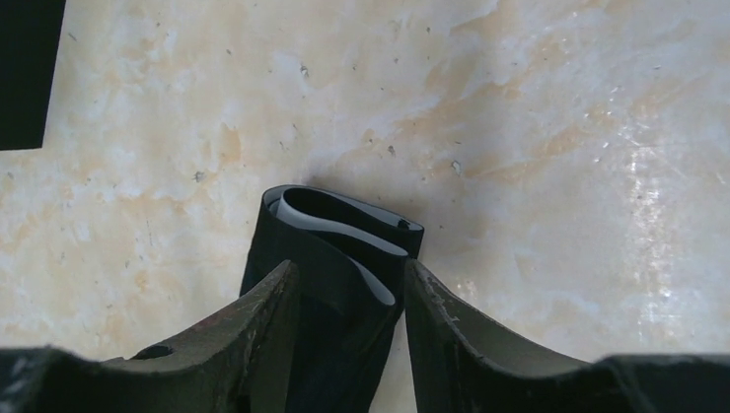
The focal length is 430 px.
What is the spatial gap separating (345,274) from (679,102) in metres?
0.138

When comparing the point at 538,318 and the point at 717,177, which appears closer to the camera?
the point at 717,177

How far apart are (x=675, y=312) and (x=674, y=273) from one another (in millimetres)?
16

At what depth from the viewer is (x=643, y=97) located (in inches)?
6.15

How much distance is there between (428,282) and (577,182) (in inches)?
3.51

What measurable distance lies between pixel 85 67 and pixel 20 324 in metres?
0.211

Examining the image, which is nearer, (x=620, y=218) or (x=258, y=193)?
(x=620, y=218)

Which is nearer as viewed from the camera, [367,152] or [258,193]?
[367,152]

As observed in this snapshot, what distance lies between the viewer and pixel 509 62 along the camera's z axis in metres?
0.170

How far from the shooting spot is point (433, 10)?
177 mm

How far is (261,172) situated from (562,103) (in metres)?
0.143

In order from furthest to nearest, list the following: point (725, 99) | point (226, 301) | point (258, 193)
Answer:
point (226, 301)
point (258, 193)
point (725, 99)

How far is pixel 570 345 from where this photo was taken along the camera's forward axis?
18.0cm

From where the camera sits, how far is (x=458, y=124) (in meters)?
0.181

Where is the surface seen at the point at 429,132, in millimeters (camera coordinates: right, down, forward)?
(28, -32, 186)

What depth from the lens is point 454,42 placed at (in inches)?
6.94

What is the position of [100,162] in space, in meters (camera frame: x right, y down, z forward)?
(-0.163, -0.027, 0.260)

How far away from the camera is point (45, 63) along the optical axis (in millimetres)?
254

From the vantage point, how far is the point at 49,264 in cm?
29.5

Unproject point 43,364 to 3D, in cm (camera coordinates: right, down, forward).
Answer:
(-2.5, 1.2, 3.2)

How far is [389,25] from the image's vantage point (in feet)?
0.605

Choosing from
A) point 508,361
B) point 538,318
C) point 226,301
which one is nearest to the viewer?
point 508,361

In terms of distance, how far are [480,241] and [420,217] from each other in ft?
0.094
